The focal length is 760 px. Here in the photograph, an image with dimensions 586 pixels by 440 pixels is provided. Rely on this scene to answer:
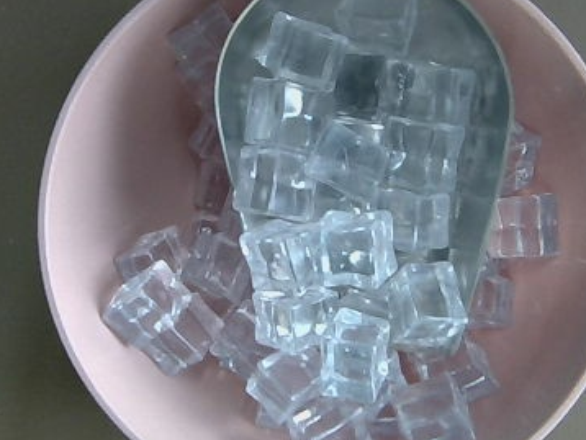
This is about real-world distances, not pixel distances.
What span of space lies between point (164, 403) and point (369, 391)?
7.9cm

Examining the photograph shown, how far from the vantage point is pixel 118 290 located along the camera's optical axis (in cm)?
29.5

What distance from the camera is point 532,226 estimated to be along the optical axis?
295 millimetres

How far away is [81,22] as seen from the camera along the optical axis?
0.35 m

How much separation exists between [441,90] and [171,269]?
0.13m

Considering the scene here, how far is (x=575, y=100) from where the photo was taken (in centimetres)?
25.8

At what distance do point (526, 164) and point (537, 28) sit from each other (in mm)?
66

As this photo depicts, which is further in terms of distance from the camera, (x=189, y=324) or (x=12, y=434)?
(x=12, y=434)

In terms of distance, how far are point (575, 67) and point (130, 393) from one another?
0.19 metres

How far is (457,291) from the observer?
0.26m

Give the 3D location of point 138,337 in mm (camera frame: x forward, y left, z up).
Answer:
(296, 60, -46)

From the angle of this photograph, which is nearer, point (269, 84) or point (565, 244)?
point (269, 84)

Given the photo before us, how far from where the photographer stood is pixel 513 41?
0.26 m

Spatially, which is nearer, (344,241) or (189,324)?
(344,241)

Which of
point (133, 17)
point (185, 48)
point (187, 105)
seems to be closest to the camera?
point (133, 17)

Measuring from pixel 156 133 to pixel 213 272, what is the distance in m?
0.06

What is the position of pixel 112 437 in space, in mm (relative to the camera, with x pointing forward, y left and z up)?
(366, 87, -104)

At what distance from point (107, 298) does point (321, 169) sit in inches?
3.97

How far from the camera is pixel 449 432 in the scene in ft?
0.92

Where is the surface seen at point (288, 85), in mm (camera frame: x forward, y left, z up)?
(264, 1, 47)

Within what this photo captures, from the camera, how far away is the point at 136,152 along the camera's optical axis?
1.001ft

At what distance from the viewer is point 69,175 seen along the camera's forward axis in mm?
269

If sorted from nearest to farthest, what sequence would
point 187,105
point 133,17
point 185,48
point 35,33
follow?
1. point 133,17
2. point 185,48
3. point 187,105
4. point 35,33
